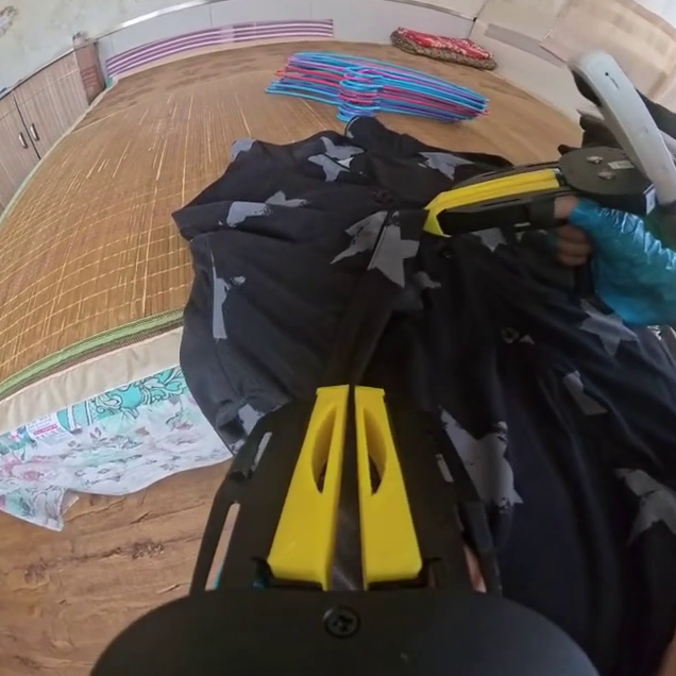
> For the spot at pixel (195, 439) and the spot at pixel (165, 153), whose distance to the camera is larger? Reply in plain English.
Of the spot at pixel (195, 439) and the spot at pixel (165, 153), the more distant from the viewpoint is the spot at pixel (165, 153).
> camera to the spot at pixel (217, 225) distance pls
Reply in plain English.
The camera sees the spot at pixel (217, 225) at a depth of 38.2 cm.
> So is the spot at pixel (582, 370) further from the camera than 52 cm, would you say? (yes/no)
No
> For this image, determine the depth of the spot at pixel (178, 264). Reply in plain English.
From where the picture was taken, the spot at pixel (178, 264) is about 38.3 cm away.
